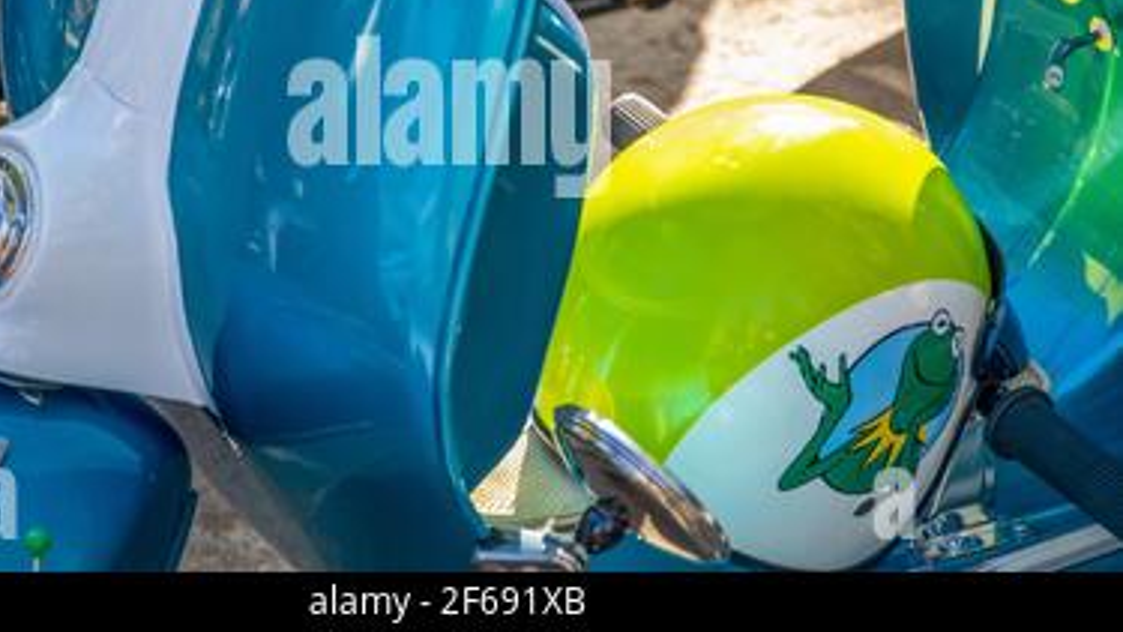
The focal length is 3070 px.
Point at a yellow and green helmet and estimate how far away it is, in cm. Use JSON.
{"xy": [780, 318], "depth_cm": 164.8}
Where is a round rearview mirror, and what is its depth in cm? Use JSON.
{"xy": [639, 489], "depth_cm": 147.5}
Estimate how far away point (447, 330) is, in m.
1.426
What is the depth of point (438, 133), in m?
1.427
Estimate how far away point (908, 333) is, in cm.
165.5
